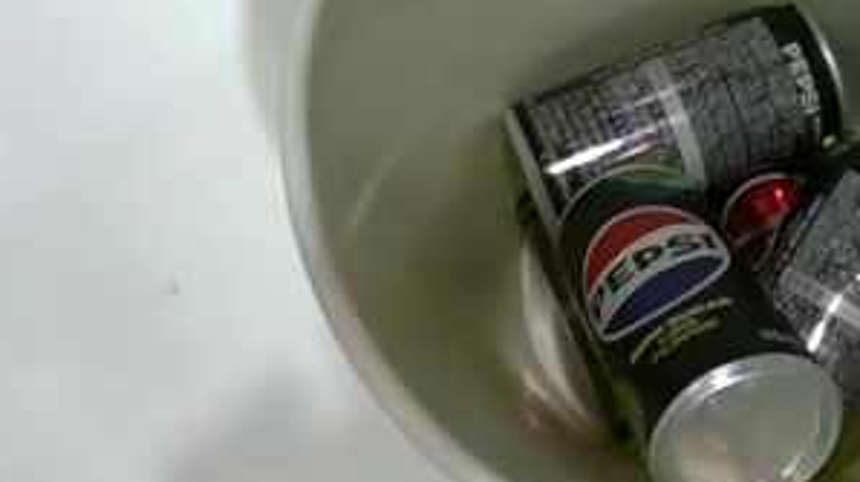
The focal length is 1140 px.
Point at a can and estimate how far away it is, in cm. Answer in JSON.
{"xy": [708, 382], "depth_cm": 27.8}
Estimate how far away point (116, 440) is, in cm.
45.9
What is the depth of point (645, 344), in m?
0.30
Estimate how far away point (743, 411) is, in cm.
28.2
